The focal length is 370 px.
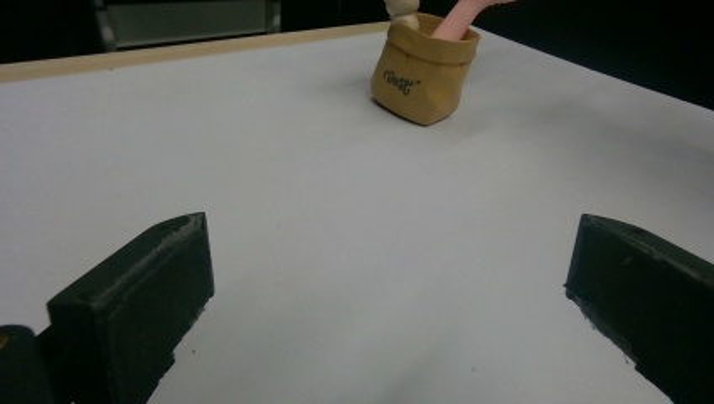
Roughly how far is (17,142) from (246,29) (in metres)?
1.820

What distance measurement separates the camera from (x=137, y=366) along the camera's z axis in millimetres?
62

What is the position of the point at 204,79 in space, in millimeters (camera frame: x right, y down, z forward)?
(-143, -115, 342)

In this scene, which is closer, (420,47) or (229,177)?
(229,177)

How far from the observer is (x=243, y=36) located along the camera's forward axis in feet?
5.985

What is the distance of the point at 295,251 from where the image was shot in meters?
0.201

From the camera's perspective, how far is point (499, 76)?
488 mm

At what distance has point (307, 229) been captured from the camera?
215 mm

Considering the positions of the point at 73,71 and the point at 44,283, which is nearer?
the point at 44,283

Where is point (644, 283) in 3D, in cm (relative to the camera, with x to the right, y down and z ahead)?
(5.2, 1.5, 6.6)

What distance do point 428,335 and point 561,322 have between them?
0.250 ft

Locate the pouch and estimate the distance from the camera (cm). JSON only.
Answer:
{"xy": [425, 74], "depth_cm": 30.6}

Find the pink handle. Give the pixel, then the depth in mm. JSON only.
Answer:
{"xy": [458, 21], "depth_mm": 318}

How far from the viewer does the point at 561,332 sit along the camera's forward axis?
0.187m

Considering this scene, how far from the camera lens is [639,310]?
6.7cm

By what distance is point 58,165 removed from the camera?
22.2 centimetres

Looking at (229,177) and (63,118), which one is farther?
(63,118)

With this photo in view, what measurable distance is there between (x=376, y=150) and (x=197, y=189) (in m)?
0.137

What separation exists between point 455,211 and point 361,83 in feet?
0.677
